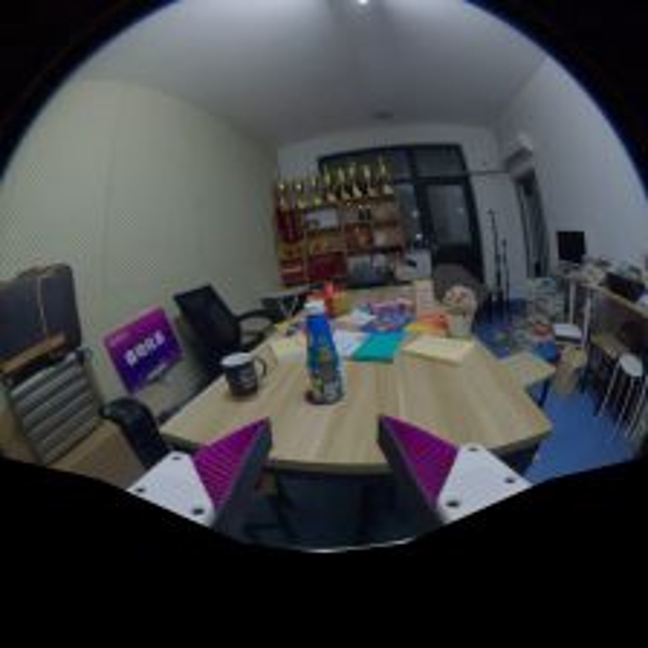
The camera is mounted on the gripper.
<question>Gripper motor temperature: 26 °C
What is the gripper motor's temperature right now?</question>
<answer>The gripper motor is at 26 °C.</answer>
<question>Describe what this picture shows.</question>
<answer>A gripper faces a wooden table holding a dark mug, a blue bottle, papers and flowers, in a cluttered room with a shelf of trophies at the back.</answer>
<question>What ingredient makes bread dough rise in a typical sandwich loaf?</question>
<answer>Yeast</answer>
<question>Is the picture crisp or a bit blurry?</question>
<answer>A bit blurry</answer>
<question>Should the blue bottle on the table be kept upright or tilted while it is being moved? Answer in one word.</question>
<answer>Upright</answer>
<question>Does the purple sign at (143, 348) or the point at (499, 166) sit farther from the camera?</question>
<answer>The point at (499, 166)</answer>
